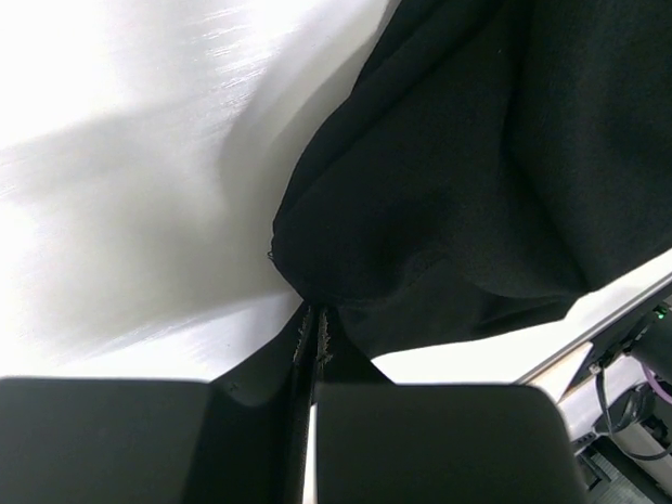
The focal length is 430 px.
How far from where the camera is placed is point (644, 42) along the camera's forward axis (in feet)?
0.485

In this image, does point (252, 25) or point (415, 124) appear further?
point (415, 124)

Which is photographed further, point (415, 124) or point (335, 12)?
point (415, 124)

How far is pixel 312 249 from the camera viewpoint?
13.7cm

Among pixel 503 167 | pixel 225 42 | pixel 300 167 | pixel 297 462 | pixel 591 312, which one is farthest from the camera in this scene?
pixel 591 312

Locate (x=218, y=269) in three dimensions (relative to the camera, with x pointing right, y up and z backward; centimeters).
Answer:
(-3.7, -0.5, -13.3)

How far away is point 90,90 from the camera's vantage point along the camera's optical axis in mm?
89

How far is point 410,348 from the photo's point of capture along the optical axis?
0.204 meters

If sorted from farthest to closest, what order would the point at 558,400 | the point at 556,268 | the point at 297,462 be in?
the point at 558,400, the point at 556,268, the point at 297,462

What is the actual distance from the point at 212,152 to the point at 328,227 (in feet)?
0.142

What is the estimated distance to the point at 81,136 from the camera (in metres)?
0.093

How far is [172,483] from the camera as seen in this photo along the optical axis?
29 mm

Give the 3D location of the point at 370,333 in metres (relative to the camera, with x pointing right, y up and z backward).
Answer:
(0.014, -0.034, -0.180)

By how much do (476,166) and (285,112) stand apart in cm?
6.9

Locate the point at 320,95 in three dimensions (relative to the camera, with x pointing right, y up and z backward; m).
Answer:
(-0.004, 0.043, -0.118)

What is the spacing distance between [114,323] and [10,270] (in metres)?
0.031

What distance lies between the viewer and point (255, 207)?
0.418ft

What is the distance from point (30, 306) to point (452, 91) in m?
0.132

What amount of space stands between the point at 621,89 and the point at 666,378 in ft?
1.322

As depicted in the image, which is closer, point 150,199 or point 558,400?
point 150,199

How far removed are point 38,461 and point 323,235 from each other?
0.110 metres

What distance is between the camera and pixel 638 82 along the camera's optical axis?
0.157m

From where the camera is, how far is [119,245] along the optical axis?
0.112m
